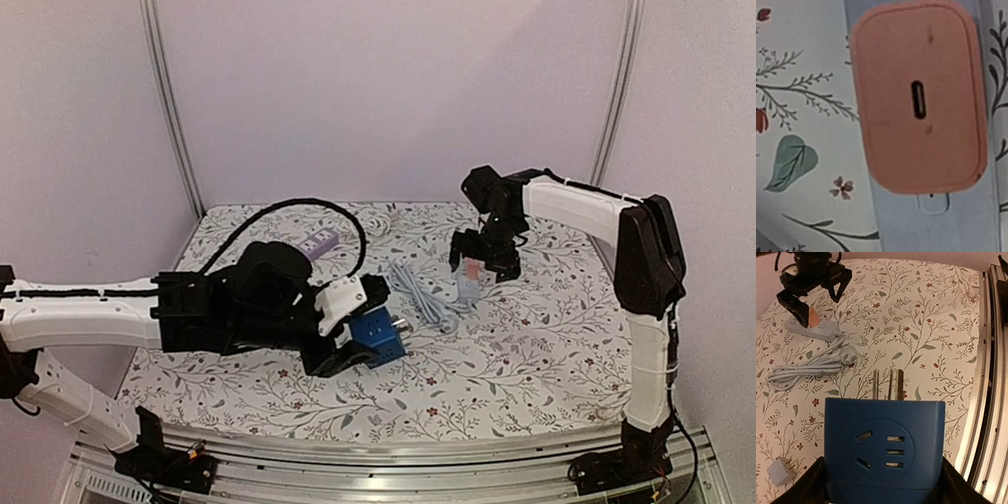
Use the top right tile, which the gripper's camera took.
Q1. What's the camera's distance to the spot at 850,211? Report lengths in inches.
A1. Around 6.8 inches.

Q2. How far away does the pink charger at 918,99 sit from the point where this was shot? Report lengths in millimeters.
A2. Around 84 millimeters.

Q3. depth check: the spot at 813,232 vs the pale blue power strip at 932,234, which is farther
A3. The spot at 813,232.

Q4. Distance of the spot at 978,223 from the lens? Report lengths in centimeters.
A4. Around 13.1 centimeters.

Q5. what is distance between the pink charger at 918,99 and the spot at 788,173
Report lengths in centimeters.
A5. Around 11.1 centimeters.

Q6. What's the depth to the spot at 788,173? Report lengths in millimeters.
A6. Around 178 millimeters.

